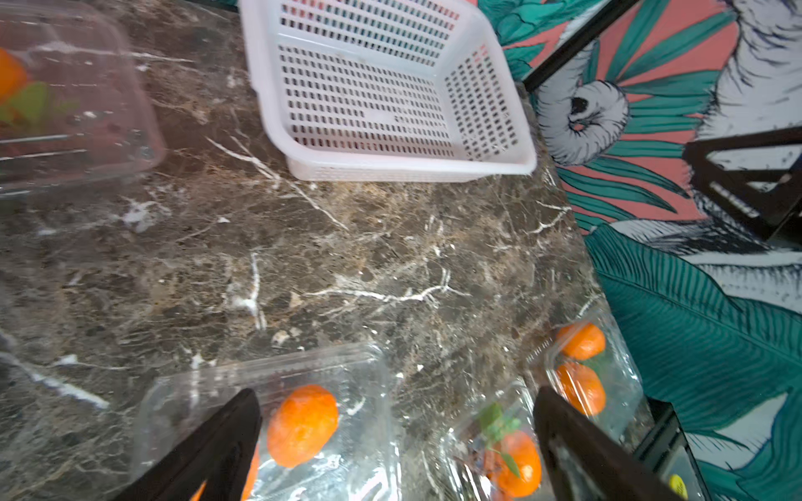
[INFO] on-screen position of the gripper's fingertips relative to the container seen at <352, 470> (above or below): Above
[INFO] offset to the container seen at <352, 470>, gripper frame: 4 centimetres left, 22 centimetres down and 9 centimetres forward
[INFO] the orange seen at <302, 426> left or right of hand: Left
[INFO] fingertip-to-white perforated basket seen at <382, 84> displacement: 2 centimetres left, 10 centimetres up and 42 centimetres forward
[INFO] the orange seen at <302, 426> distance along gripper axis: 7 centimetres
